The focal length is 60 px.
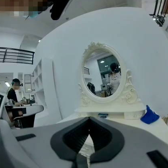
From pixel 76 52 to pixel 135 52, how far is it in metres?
0.761

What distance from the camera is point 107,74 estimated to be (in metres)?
0.628

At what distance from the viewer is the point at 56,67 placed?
120.8 centimetres

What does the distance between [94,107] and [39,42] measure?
3.703 meters

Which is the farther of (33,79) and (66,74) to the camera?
(33,79)

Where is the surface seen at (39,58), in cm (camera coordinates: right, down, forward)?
(-165.7, -96.1, 195.6)

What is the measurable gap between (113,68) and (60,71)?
0.933m

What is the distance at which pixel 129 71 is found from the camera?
0.463 meters

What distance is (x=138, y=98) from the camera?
0.425m

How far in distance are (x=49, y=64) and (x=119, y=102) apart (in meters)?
1.452

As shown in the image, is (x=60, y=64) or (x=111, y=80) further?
(x=60, y=64)

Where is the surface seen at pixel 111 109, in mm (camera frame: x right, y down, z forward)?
(246, 233, 496)

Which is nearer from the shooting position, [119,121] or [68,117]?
[119,121]

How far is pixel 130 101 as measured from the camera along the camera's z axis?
461mm

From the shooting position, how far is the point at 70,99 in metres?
0.973

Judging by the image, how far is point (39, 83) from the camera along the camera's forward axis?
1234 millimetres

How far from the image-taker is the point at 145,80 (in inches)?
15.65

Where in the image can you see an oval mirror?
(100,72)
